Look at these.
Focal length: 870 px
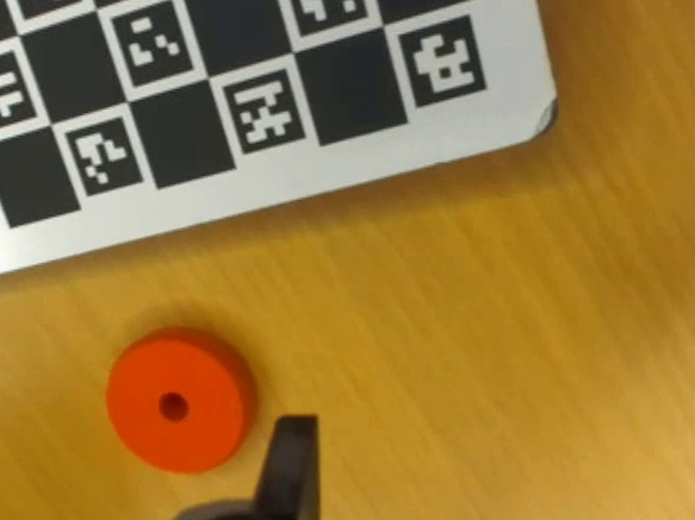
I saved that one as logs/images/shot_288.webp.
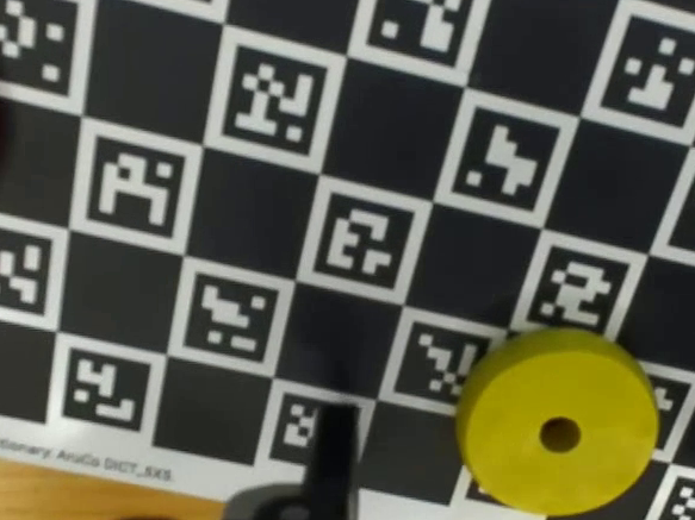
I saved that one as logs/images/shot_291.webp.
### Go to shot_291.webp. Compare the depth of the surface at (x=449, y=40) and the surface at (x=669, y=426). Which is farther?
surface at (x=669, y=426)

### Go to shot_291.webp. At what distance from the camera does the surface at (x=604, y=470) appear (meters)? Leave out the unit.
0.157

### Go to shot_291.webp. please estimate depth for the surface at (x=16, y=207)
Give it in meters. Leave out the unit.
0.154

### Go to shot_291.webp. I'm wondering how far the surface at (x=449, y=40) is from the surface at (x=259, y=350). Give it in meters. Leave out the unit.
0.064

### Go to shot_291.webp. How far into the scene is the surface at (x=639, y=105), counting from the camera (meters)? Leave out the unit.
0.146

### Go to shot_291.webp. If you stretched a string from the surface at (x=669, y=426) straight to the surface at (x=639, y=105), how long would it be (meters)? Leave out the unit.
0.063

